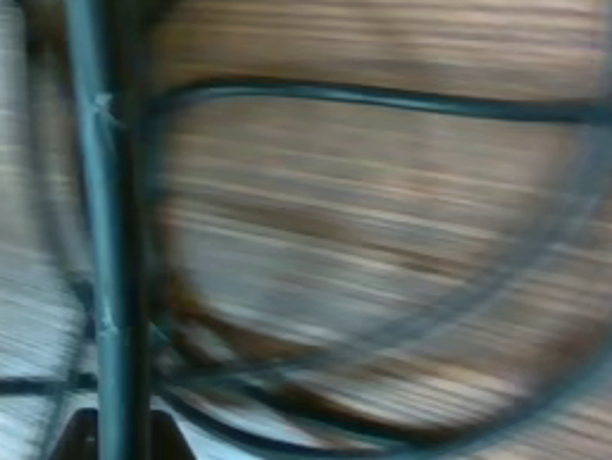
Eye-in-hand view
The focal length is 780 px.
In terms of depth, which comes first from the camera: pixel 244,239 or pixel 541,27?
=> Going with pixel 541,27.
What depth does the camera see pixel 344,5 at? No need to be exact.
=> I'd estimate 6 inches.
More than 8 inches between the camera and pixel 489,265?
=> no
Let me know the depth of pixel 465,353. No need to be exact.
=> Approximately 6 inches.
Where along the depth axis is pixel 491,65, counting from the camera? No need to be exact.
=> 5 inches.
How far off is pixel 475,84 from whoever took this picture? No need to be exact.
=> Close to 5 inches.
